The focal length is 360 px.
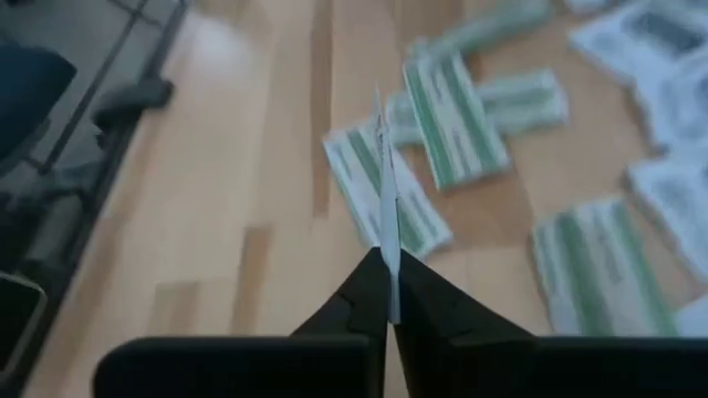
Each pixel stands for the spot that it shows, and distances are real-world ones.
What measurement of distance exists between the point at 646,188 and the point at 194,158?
23.2 cm

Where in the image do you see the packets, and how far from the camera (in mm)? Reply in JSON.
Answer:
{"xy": [444, 122], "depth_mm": 184}

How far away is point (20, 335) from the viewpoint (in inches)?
6.66

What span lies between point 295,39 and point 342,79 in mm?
68

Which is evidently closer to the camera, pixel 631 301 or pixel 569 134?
pixel 631 301

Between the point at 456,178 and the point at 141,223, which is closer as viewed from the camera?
the point at 456,178

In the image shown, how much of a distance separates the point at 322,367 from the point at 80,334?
0.655 ft

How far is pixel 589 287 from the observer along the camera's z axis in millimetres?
127

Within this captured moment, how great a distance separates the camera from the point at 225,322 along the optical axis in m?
0.159

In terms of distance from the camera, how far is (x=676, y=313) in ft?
0.383

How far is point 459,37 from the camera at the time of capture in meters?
0.215

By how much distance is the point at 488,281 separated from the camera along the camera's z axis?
0.455ft

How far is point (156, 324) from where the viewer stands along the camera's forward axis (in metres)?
0.167

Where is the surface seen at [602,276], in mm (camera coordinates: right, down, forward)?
(89, 28, 128)

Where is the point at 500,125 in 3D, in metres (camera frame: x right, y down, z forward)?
(0.072, -0.036, 0.176)

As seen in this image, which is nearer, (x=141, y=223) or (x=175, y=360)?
(x=175, y=360)

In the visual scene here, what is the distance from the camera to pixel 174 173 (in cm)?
22.2

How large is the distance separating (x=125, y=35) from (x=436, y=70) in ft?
1.040
